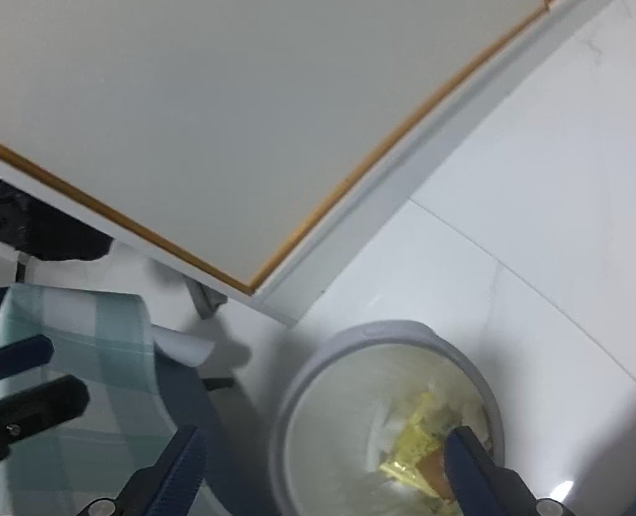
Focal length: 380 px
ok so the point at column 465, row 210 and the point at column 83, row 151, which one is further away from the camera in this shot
point at column 465, row 210

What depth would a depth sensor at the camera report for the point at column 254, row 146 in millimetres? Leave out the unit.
422

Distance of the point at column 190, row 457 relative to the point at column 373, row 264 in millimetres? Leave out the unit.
518

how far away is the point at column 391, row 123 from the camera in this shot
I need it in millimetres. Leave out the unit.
508

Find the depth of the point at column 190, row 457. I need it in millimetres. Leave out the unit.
90

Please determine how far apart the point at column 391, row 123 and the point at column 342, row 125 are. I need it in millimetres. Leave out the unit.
82

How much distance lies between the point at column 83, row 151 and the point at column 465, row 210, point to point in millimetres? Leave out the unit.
508

